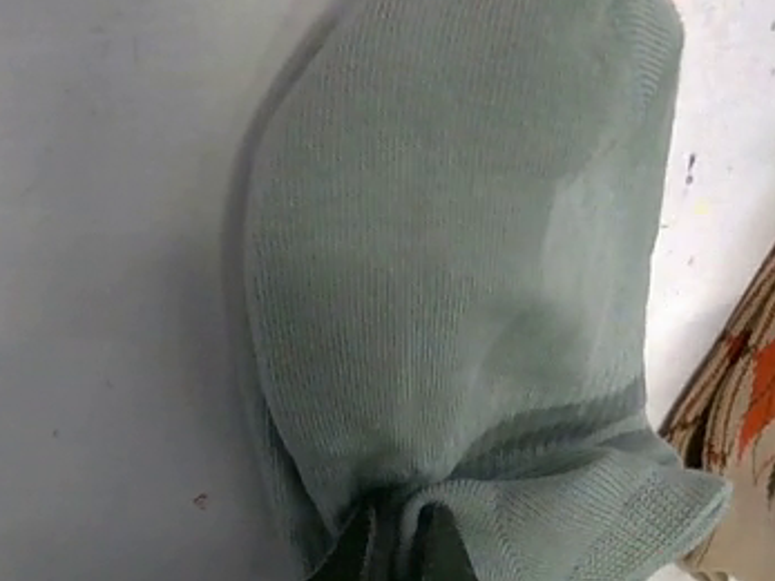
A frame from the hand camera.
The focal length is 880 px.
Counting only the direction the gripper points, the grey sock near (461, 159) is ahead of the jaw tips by 2.5 cm.
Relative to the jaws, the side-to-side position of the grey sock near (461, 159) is 0.8 cm right.
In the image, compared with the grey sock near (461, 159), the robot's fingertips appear lower.
